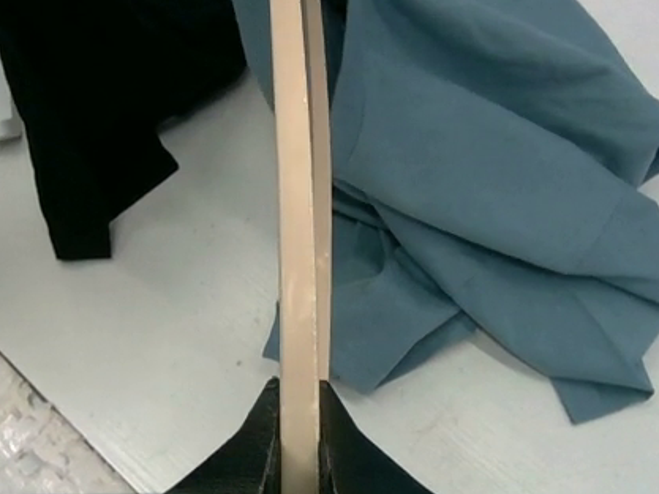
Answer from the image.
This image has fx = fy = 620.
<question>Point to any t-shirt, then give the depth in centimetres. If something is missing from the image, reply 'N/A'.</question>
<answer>[485, 152], 41 cm</answer>
